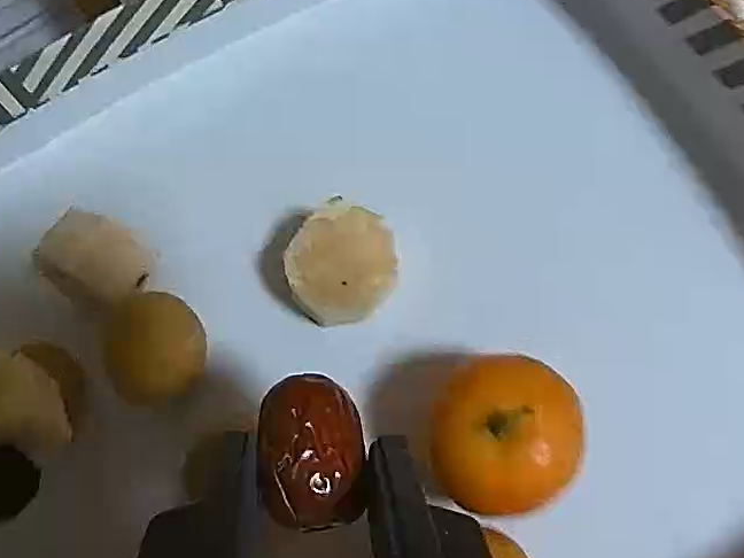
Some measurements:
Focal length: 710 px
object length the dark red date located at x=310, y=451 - 0.027 m
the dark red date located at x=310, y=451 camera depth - 0.112 m
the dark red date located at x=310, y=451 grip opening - 0.019 m
